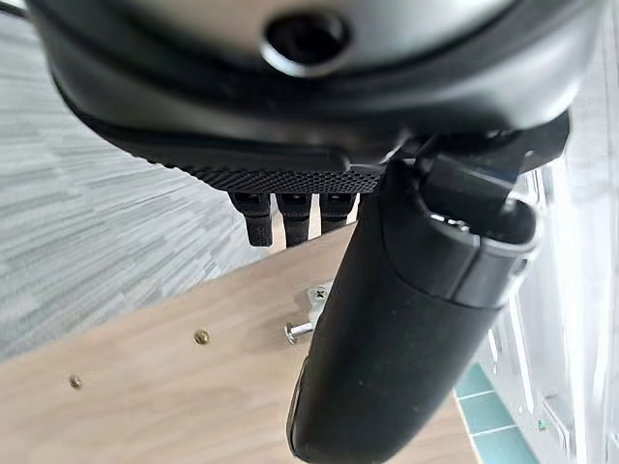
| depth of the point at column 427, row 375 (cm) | 7 |
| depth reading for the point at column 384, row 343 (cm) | 7 |
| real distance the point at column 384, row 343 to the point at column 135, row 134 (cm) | 7 |
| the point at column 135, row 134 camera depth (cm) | 6 |
